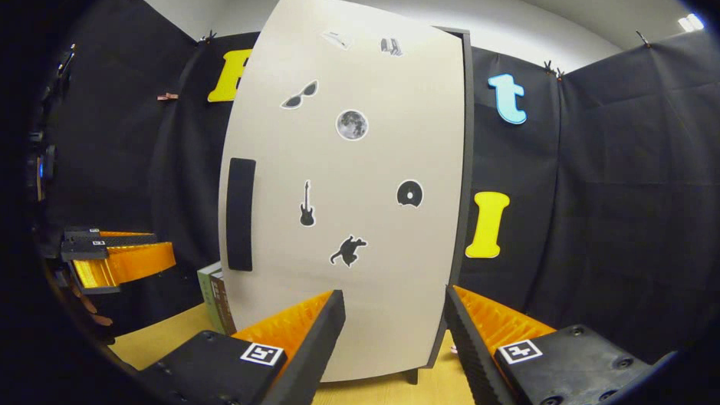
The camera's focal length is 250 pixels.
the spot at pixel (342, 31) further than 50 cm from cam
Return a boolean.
false
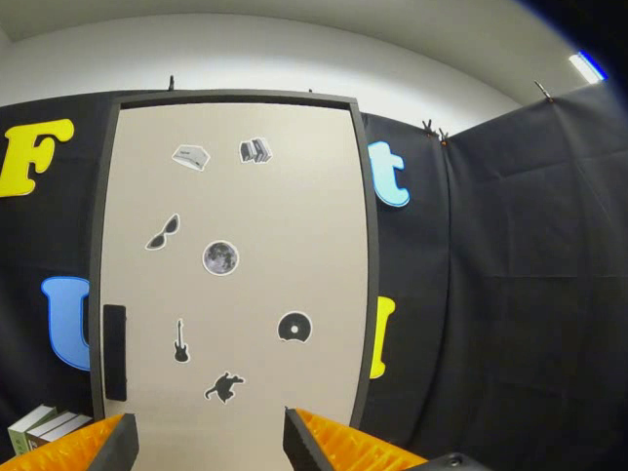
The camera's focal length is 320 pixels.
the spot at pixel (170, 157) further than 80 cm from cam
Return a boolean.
false
